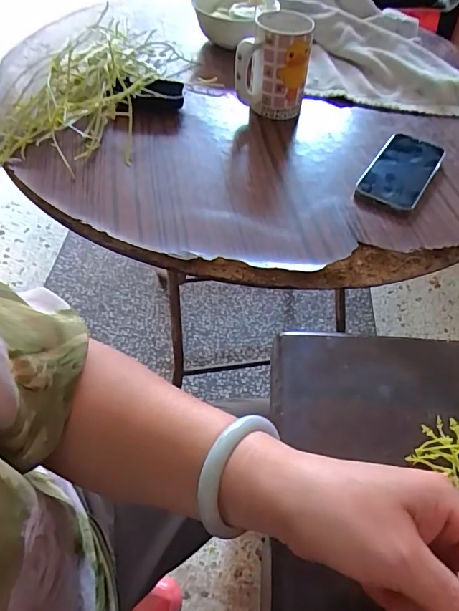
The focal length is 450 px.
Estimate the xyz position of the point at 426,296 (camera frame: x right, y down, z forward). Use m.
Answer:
(0.686, -0.032, 1.534)

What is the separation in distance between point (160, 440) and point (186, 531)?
0.343m

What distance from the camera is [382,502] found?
20.5cm

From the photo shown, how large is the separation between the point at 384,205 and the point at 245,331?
871 millimetres

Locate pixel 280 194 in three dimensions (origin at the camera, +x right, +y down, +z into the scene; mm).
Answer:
(65, -139, 571)

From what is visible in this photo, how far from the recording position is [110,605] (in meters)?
0.404

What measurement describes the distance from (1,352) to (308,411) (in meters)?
0.214

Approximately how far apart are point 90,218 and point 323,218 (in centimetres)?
27.1

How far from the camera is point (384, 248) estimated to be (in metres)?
0.526

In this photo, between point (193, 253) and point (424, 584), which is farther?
point (193, 253)

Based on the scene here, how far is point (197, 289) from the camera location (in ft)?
4.867

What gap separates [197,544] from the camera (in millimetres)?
566

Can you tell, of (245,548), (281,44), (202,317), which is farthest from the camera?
(202,317)

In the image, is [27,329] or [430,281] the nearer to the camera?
[27,329]

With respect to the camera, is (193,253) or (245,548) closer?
(193,253)

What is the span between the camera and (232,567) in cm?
96.0

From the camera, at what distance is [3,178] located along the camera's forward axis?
1703mm

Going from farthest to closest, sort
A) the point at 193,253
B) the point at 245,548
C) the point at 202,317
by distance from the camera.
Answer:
the point at 202,317
the point at 245,548
the point at 193,253

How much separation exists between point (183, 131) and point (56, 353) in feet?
1.545

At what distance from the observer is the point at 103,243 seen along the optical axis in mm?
536

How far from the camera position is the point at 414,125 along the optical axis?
28.60 inches

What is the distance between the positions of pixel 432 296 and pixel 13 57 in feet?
4.441

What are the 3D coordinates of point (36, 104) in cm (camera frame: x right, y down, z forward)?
(-26.5, -27.8, 66.2)
